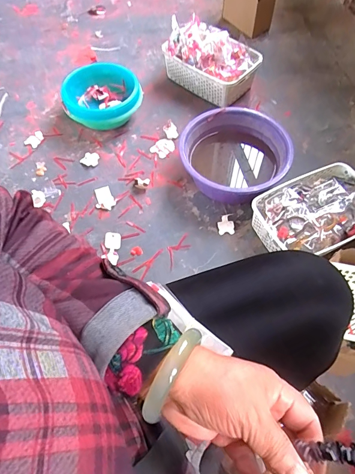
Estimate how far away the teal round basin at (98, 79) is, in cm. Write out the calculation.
Edges: (60, 96), (143, 96)
Real size ≈ 25.8 cm
Size in pixels = 143 − 60 = 83 px
Focal length ≈ 350 px
Depth = focal length × real size / size in pixels = 350 × 25.8 / 83 = 108.8 cm
